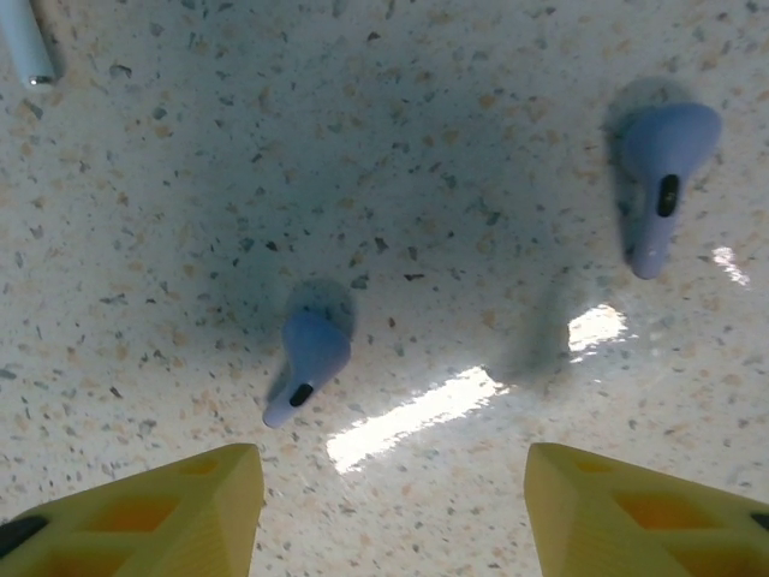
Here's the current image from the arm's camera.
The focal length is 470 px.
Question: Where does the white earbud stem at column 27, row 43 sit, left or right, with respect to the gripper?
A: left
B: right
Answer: A: left

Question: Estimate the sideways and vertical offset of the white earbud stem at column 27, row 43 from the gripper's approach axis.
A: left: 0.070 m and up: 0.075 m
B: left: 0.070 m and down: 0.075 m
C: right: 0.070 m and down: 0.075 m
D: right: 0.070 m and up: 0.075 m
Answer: A: left: 0.070 m and up: 0.075 m

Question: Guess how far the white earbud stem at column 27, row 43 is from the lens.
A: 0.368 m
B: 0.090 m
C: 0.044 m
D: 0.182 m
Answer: B: 0.090 m

